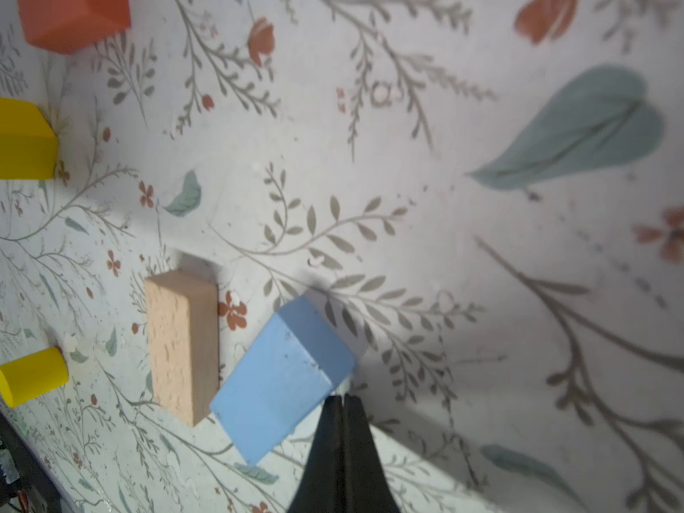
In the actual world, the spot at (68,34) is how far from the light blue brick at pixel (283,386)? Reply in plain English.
About 0.167 m, straight-line.
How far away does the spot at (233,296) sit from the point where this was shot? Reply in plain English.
Around 0.120 m.
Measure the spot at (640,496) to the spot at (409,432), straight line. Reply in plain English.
Roughly 0.054 m in a straight line.
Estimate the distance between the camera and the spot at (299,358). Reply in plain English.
0.088 m or so.
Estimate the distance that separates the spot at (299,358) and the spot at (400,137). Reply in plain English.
0.067 m
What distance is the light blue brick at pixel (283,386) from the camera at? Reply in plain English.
Estimated at 0.094 m.
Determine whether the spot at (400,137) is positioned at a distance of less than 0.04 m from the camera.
No
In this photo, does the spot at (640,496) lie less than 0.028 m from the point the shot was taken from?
No
